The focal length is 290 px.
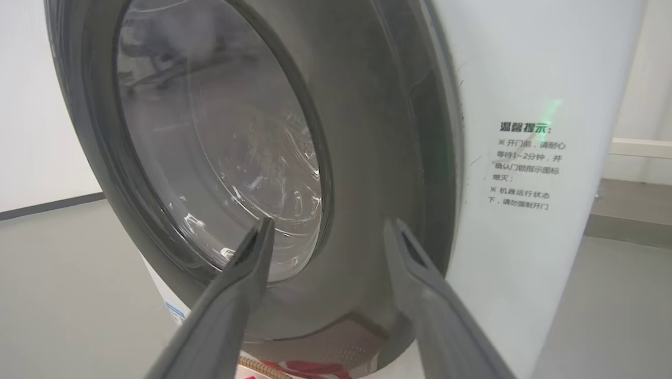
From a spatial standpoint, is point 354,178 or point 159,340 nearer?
point 354,178

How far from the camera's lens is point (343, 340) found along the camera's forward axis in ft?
0.754

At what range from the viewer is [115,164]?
0.351 m

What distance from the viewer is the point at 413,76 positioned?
0.137 m

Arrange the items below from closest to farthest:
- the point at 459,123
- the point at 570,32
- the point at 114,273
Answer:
the point at 570,32, the point at 459,123, the point at 114,273

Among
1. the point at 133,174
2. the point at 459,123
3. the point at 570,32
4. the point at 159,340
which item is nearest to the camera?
the point at 570,32

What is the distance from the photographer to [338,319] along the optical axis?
8.81 inches

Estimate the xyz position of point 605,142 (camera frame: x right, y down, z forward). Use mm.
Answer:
(121, -21, 134)

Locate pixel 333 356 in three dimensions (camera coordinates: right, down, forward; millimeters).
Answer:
(-3, 144, 245)

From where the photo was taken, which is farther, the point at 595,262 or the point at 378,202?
the point at 595,262

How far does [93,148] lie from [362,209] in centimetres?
36.2

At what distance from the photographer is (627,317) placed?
594mm

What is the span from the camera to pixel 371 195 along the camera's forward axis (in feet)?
0.552

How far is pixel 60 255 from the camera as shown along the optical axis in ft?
3.504

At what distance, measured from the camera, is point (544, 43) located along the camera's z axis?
0.131 meters

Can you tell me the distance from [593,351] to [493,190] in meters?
0.623

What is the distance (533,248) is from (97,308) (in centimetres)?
108.4

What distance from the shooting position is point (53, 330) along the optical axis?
2.385 ft

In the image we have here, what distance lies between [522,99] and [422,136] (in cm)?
5.1

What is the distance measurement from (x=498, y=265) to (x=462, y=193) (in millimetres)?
51

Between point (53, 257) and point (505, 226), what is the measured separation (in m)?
1.536

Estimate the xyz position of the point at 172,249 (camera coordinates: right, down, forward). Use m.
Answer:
(-0.223, 0.081, 0.379)

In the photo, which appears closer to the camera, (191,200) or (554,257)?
(554,257)
